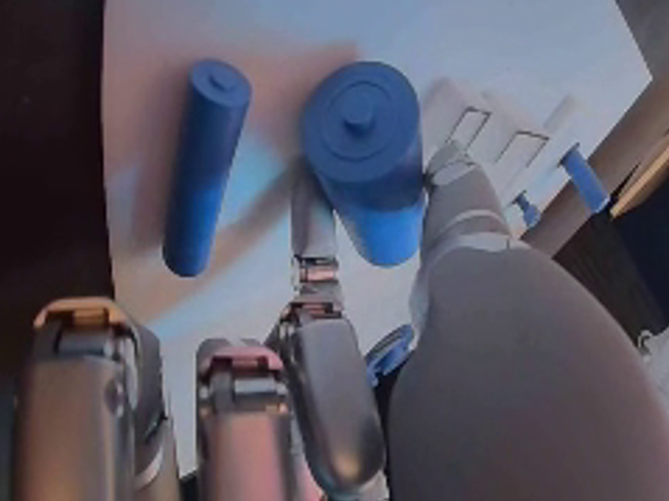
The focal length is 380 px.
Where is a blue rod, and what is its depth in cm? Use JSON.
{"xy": [205, 166], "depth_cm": 7.9}
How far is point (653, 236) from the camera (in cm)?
209.5
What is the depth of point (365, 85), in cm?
9.6
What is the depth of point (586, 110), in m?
0.227
